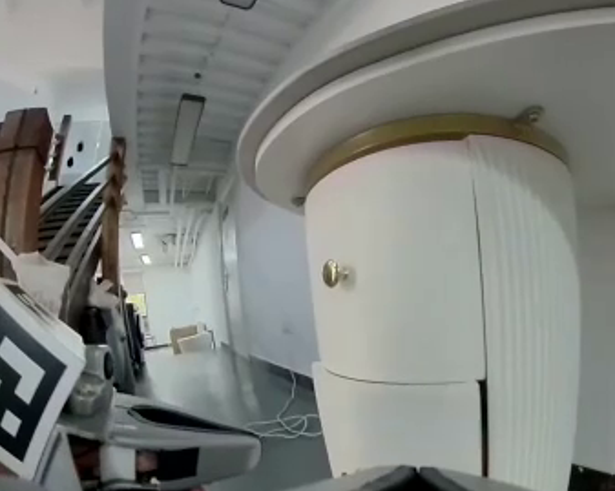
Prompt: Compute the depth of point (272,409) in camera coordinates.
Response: about 1449 millimeters

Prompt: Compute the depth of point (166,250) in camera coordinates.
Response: about 7111 millimeters

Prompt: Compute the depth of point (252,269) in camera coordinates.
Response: about 2724 millimeters

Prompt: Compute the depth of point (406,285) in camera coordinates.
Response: about 232 millimeters

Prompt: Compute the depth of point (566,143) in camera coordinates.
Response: about 230 millimeters

